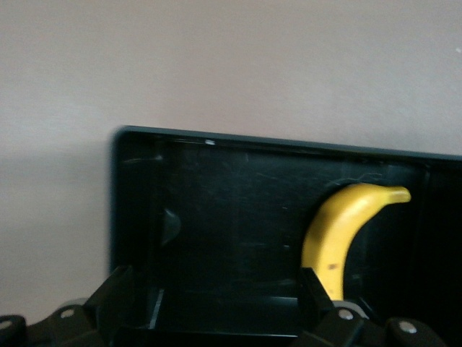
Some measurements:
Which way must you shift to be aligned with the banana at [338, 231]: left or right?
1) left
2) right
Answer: 2
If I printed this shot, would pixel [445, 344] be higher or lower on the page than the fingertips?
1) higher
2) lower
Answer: 2
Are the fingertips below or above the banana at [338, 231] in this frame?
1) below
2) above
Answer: 1
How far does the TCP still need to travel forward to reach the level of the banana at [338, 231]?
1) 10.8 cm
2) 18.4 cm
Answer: 1
